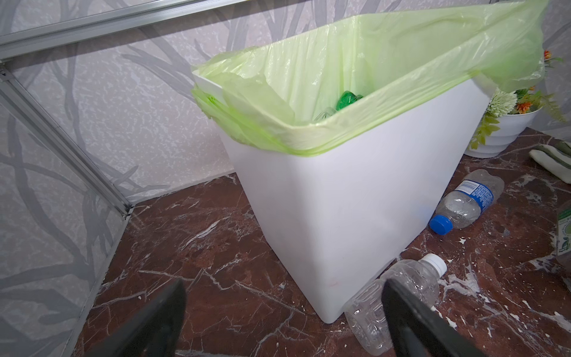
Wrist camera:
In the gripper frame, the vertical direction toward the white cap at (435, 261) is down.
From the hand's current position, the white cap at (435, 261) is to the right.
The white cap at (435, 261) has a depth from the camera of 0.30 m.
